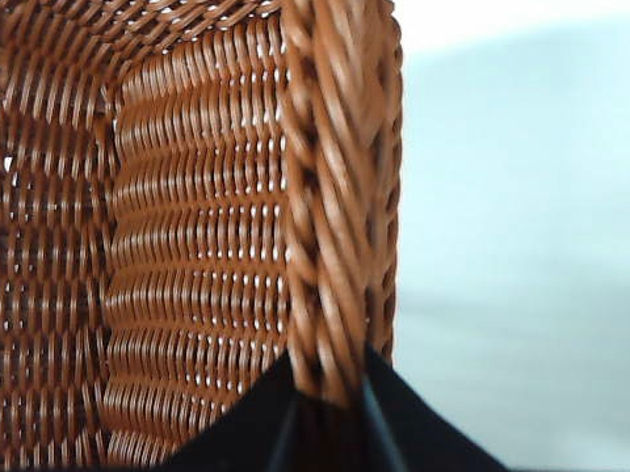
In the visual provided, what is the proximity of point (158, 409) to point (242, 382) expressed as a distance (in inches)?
1.78

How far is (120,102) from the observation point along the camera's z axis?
24.8 centimetres

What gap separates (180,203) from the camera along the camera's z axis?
22.1 cm

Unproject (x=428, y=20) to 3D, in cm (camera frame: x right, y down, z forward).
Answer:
(7.4, -14.1, 38.8)

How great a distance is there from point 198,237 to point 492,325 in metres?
0.158

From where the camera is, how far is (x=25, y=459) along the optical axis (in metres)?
0.220

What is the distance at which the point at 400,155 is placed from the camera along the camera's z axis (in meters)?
0.148

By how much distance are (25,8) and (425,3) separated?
0.262 m

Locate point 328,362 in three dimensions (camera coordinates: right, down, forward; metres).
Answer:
(0.002, 0.022, 0.104)

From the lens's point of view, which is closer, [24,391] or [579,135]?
[24,391]

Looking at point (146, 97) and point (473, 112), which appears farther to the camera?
point (473, 112)

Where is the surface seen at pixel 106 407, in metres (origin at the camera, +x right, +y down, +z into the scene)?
(-0.083, 0.069, 0.239)

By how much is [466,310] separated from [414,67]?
0.166 m

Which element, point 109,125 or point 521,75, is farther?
point 521,75

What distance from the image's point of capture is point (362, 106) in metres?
0.109

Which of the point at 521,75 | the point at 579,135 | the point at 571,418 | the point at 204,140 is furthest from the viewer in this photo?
the point at 521,75

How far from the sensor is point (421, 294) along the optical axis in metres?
0.317

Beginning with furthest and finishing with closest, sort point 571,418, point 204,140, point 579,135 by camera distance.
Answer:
1. point 579,135
2. point 571,418
3. point 204,140

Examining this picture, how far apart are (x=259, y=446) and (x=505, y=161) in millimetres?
268

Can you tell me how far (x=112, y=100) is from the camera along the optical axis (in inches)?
9.80

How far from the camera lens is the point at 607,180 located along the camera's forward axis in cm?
28.6

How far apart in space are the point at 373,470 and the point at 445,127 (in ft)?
0.923

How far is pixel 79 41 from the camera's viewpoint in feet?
0.752
